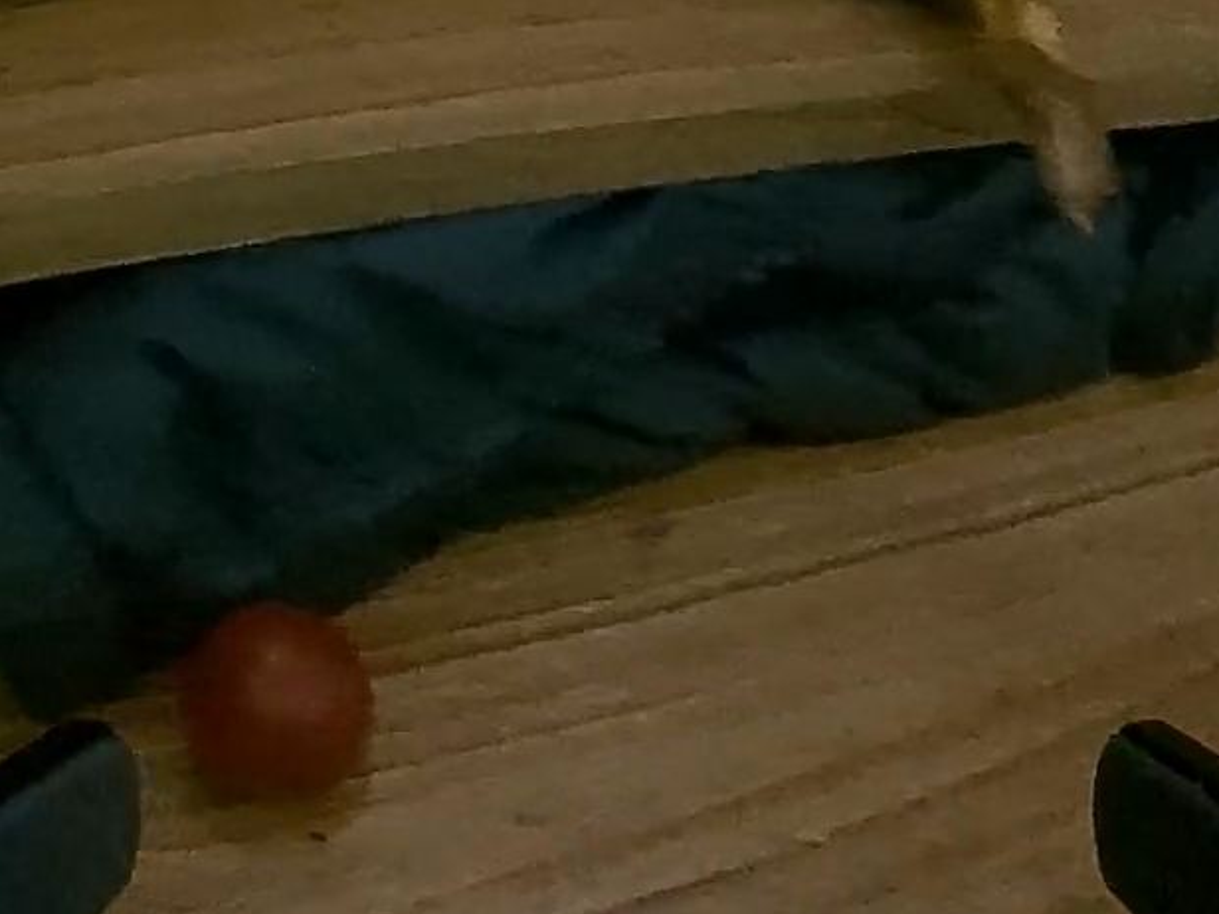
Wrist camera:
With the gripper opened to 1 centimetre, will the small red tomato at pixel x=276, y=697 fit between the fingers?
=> no
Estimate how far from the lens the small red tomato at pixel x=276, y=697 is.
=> approx. 18.0 centimetres
